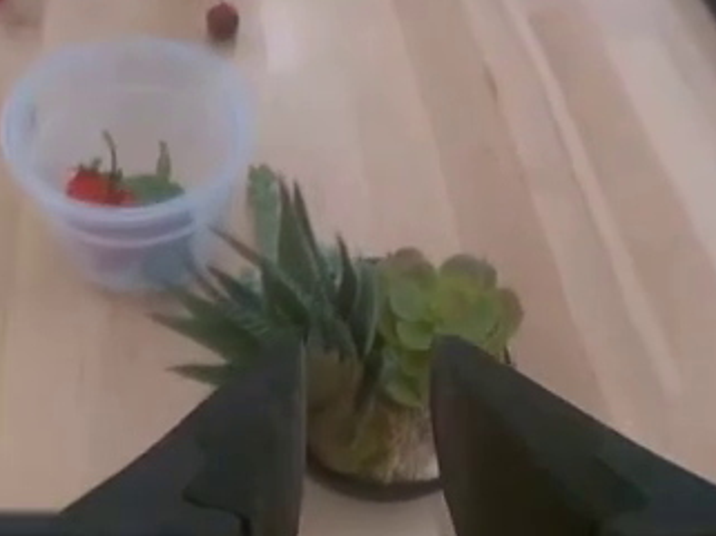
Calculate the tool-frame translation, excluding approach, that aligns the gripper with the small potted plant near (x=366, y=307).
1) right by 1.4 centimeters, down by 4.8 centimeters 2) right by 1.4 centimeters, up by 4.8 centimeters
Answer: 1
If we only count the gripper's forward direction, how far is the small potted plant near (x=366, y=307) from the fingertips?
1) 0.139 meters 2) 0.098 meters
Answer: 1
